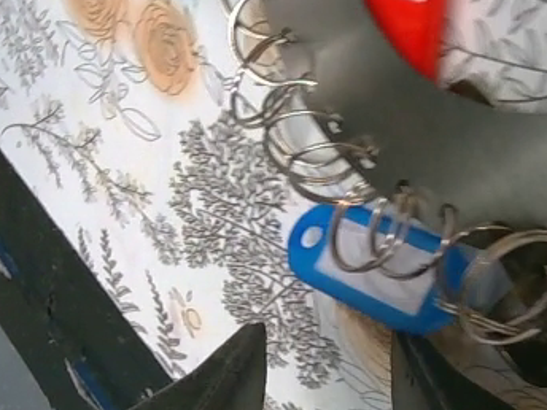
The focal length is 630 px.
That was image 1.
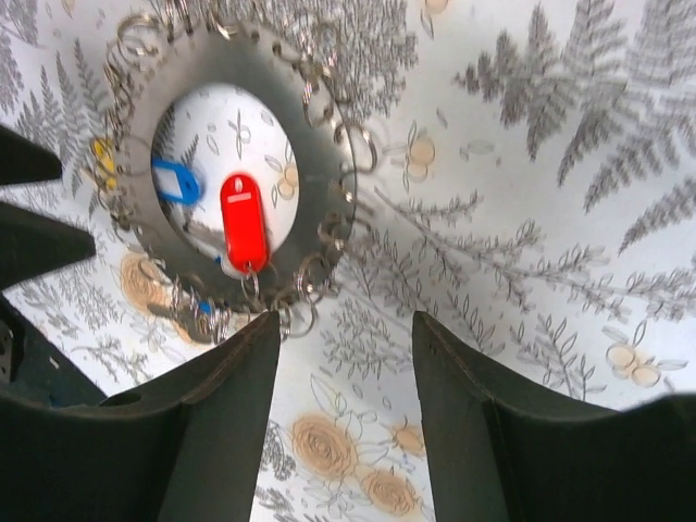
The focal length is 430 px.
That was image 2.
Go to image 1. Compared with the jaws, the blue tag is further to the right in the image.
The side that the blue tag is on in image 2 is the left.
